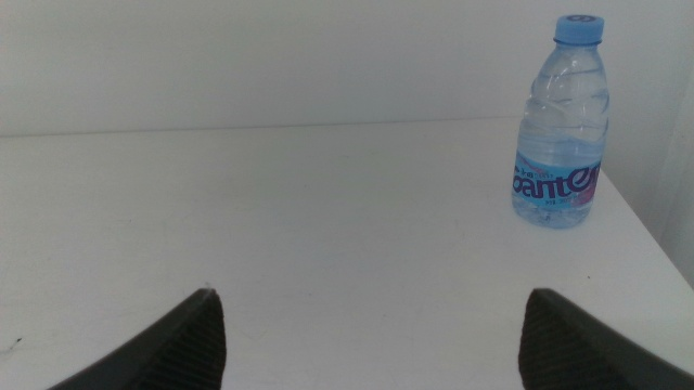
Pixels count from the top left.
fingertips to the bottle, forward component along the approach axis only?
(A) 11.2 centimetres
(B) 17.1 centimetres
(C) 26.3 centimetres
(C)
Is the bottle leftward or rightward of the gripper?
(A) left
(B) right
(B)
